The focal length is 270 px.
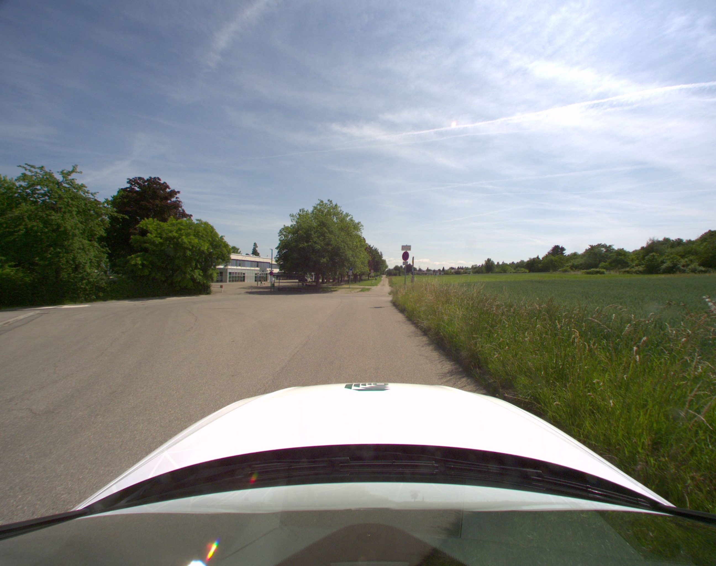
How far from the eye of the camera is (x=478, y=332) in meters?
4.43

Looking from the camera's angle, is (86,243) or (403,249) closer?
(403,249)

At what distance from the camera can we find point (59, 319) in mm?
13319

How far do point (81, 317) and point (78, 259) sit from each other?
47.7ft

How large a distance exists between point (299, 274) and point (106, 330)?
31052 mm

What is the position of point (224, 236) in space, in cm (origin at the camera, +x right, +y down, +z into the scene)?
(-1765, -568, 3402)

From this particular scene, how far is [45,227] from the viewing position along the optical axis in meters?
22.1

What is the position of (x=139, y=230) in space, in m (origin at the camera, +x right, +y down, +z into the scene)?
(-25.29, -5.72, 30.24)

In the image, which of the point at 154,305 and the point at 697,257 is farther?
the point at 697,257

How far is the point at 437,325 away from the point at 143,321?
12.1 metres

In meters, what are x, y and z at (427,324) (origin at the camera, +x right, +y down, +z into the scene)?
(1.82, 1.21, 7.59)

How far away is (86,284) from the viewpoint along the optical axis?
24442 millimetres

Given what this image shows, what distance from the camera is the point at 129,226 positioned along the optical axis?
36.1 m

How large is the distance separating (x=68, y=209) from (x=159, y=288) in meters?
9.90

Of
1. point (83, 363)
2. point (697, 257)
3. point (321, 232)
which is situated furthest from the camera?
point (697, 257)

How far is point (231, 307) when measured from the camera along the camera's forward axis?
17618 mm

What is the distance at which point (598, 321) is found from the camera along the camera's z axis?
3143 mm

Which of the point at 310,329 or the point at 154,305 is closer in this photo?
the point at 310,329

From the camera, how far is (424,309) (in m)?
8.92

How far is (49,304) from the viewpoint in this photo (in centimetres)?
2344

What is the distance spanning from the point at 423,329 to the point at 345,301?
534 inches

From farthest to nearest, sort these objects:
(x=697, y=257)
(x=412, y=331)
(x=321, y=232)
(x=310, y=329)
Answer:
(x=697, y=257), (x=321, y=232), (x=310, y=329), (x=412, y=331)

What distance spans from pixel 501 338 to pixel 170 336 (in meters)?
8.67
